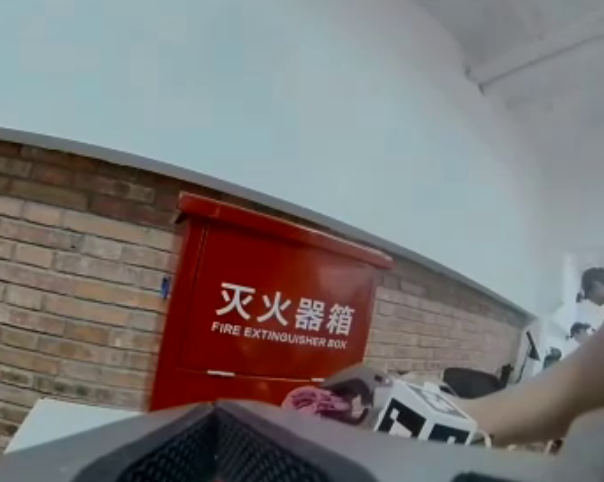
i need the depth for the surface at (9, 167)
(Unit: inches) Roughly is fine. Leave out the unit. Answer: 17
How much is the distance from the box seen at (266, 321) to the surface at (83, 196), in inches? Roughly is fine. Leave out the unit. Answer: 24
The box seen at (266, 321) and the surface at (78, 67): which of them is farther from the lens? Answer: surface at (78, 67)
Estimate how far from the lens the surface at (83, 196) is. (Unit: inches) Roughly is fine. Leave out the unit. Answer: 21
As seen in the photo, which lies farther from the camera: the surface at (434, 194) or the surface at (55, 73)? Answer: surface at (434, 194)
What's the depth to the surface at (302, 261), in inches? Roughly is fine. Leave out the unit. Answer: 15
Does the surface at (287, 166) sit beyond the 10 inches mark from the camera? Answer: Yes.
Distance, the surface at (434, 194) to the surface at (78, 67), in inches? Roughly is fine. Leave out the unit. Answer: 52
